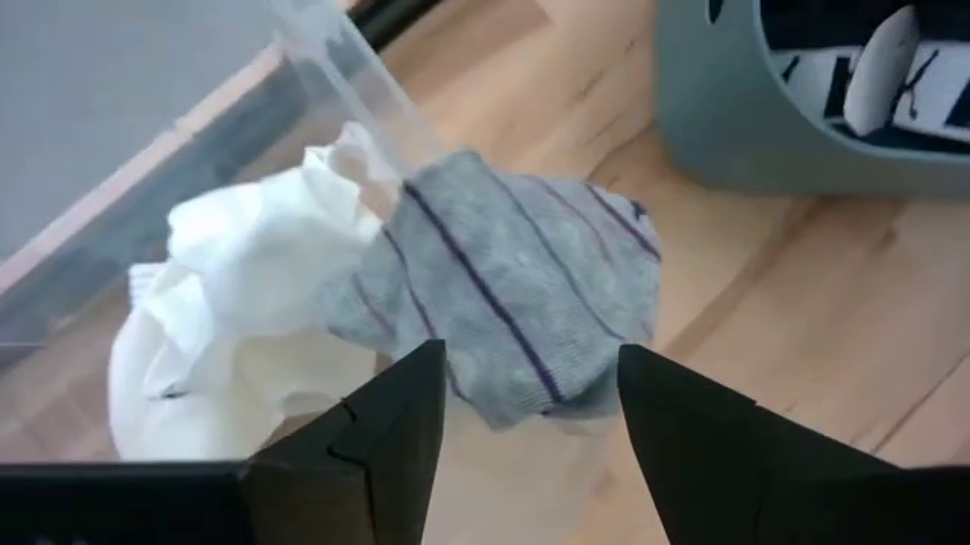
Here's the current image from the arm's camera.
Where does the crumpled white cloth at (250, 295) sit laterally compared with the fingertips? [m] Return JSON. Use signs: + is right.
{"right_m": -0.101}
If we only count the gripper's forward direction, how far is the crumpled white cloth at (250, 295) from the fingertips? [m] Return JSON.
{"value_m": 0.075}
